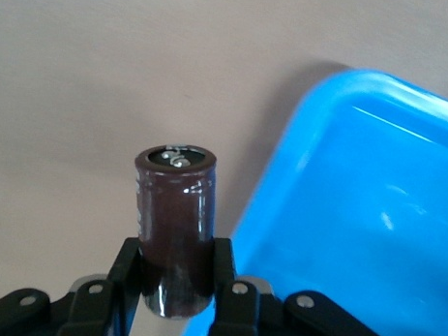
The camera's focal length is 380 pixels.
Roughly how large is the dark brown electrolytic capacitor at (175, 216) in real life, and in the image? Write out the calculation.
Actual size: about 6.4 cm
Opposite edges: (175, 145), (175, 317)
Size in pixels = 317 - 145 = 172 px
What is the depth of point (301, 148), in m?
0.21
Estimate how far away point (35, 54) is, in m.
0.26
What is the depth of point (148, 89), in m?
0.25
